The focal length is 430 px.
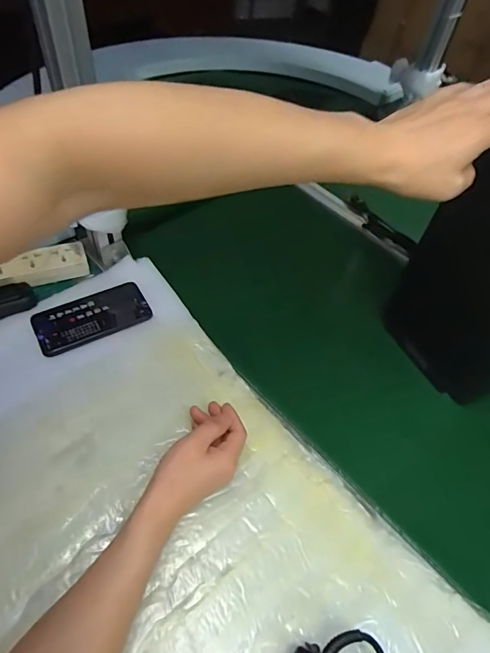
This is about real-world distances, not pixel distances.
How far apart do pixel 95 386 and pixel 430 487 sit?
54.1 cm

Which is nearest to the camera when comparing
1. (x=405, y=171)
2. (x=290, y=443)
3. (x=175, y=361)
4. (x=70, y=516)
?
(x=405, y=171)

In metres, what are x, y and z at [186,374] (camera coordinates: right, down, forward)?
(-0.079, 0.065, 0.589)

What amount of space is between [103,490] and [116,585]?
12.5 centimetres

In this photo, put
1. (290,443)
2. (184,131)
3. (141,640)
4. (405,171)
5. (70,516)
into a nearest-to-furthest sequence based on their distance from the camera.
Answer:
(184,131), (405,171), (141,640), (70,516), (290,443)

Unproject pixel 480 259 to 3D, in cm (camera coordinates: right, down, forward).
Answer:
(27.6, -7.9, 50.9)

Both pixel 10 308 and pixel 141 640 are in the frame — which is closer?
pixel 141 640

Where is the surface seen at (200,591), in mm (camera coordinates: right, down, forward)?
(-45, 267, 439)

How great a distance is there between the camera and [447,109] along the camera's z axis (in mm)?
354

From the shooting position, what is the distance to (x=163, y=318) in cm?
64.3

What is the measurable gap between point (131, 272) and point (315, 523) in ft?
1.456

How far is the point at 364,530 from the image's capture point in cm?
48.5

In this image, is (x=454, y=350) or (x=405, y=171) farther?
(x=454, y=350)

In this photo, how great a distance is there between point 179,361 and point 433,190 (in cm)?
38.0

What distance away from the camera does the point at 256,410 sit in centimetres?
56.9

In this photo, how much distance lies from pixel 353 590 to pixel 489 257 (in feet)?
1.294

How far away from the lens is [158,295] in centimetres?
66.3

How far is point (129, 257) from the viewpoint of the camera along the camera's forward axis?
0.695 meters

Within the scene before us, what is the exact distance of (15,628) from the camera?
0.409 meters

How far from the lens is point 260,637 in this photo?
1.375ft

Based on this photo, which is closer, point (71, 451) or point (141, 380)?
point (71, 451)

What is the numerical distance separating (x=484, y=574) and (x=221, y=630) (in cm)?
38.2

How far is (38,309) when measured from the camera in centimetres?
63.0
